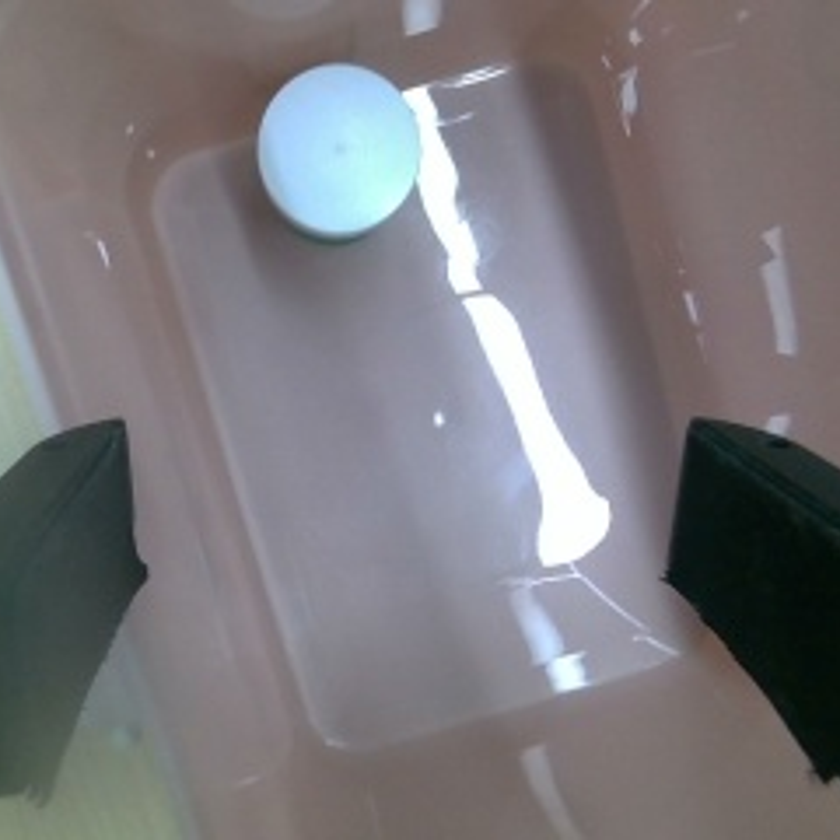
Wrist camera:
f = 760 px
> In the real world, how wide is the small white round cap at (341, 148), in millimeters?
41 millimetres
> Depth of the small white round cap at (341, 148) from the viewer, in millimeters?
186 millimetres
